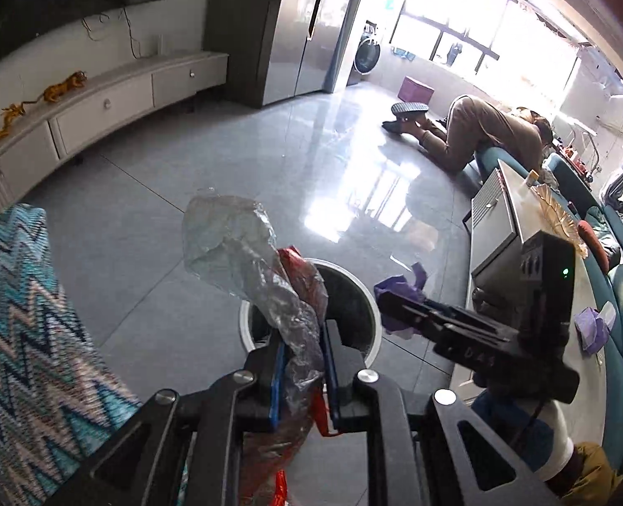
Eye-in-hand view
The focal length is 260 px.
farther from camera (pixel x=343, y=210 vs pixel x=158, y=398): pixel x=343, y=210
farther target (pixel x=366, y=277, pixel x=157, y=340): pixel x=366, y=277
depth at pixel x=491, y=126 (centimeters): 120.5
Distance (pixel x=491, y=126, pixel x=158, y=398) (centimeters): 188.8
pixel x=343, y=147 depth value (centimeters): 139.0
pixel x=329, y=272 z-depth (centimeters): 50.1
real distance pixel x=343, y=210 to pixel x=366, y=277 (centimeters): 31.7
